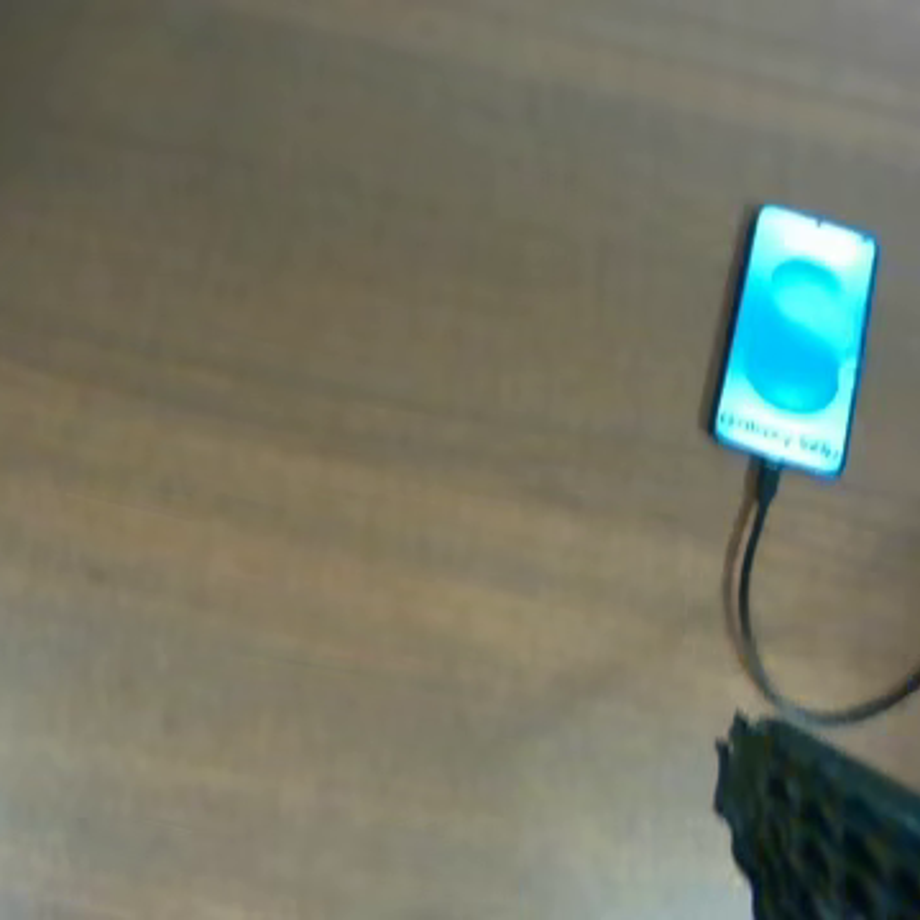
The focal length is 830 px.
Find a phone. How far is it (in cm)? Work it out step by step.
Location: (783, 407)
Endpoints: (733, 326), (863, 354)
Apparent span = √((863 - 733)² + (354 - 326)²) = 133 px
Actual span ≈ 7.8 cm
Depth = focal length × actual span / apparent span = 830 × 7.8 / 133 = 48.7 cm
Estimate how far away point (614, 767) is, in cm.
40.9
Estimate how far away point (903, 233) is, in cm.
51.3
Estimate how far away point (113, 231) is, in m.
0.470
